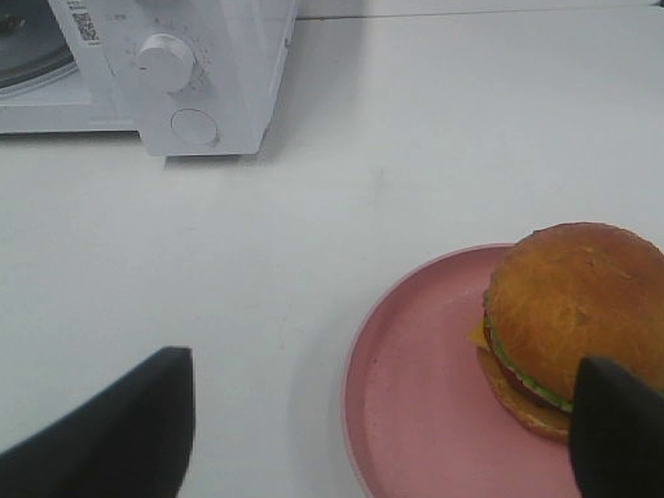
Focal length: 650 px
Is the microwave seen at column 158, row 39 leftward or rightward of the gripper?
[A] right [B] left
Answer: [B] left
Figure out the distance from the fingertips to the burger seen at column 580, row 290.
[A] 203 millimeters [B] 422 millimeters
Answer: [A] 203 millimeters
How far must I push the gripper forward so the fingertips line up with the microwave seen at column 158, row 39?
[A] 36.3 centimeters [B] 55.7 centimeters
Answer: [A] 36.3 centimeters
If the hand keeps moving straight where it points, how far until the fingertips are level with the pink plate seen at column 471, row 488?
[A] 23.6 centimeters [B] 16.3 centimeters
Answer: [B] 16.3 centimeters
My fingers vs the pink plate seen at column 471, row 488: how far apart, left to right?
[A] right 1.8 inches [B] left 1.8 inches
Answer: [A] right 1.8 inches
